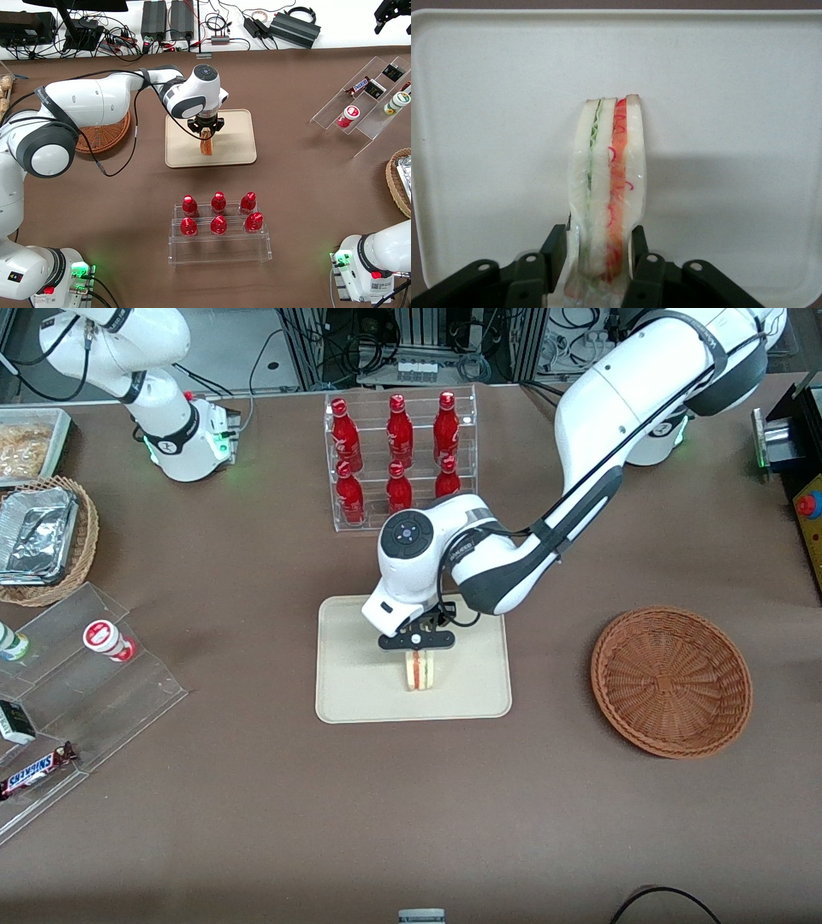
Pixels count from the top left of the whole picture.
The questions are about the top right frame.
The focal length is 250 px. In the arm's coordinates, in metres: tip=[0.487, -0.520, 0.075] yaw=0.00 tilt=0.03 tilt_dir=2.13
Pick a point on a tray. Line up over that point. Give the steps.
Tray: at (731, 96)
Spot straight below the gripper: (599, 237)
Offset right in the image ~ 0.107 m
Offset up in the image ~ 0.095 m
Image right, in the arm's axes = (cos(yaw), sin(yaw)) = (cos(0.00), sin(0.00)) = (1.000, 0.000)
Image up, in the arm's axes = (-sin(yaw), cos(yaw)) = (0.000, 1.000)
Move = offset right * image right + offset up * image up = 0.107 * (1.000, 0.000) + 0.095 * (0.000, 1.000) = (0.107, 0.095) m
Goal = tip + move = (0.487, -0.520) + (0.107, 0.095) = (0.594, -0.425) m
Length of the move = sqrt(0.107**2 + 0.095**2) = 0.143 m
Already lined up (within 0.02 m)? 0.143 >= 0.02, so no
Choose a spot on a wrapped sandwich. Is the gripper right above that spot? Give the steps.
Wrapped sandwich: at (610, 173)
Spot straight below the gripper: (599, 237)
Offset right in the image ~ 0.009 m
Offset up in the image ~ 0.044 m
Image right, in the arm's axes = (cos(yaw), sin(yaw)) = (cos(0.00), sin(0.00)) = (1.000, 0.000)
Image up, in the arm's axes = (-sin(yaw), cos(yaw)) = (0.000, 1.000)
Move = offset right * image right + offset up * image up = 0.009 * (1.000, 0.000) + 0.044 * (0.000, 1.000) = (0.009, 0.044) m
Goal = tip + move = (0.487, -0.520) + (0.009, 0.044) = (0.496, -0.476) m
Length of the move = sqrt(0.009**2 + 0.044**2) = 0.045 m
Lined up (within 0.02 m)? 0.045 >= 0.02, so no
